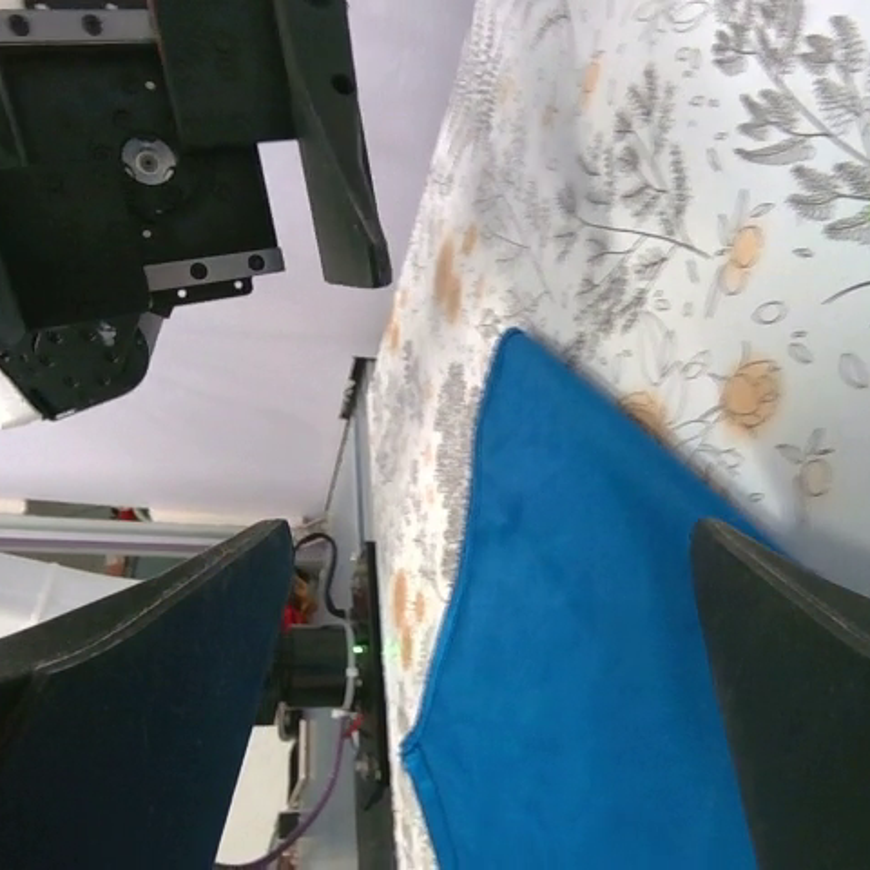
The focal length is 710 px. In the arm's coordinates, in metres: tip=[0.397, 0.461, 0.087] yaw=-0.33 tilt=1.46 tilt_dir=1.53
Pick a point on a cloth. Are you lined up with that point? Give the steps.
Cloth: pixel (782, 216)
Spot straight below the gripper: (734, 559)
Gap right in the picture ≈ 0.035 m
Gap up in the picture ≈ 0.074 m
Picture right, in the arm's axes = (cos(yaw), sin(yaw)) = (cos(-0.33), sin(-0.33)) = (0.946, -0.324)
Picture up, in the arm's axes = (-sin(yaw), cos(yaw)) = (0.324, 0.946)
Move = gap right × picture right + gap up × picture up = 0.035 × (0.946, -0.324) + 0.074 × (0.324, 0.946) = (0.057, 0.059) m
Target = tip + move = (0.397, 0.461) + (0.057, 0.059) = (0.454, 0.520) m
Length of the move = √(0.057² + 0.059²) = 0.082 m
Lined up (within 0.02 m)? 0.082 ≥ 0.02, so no
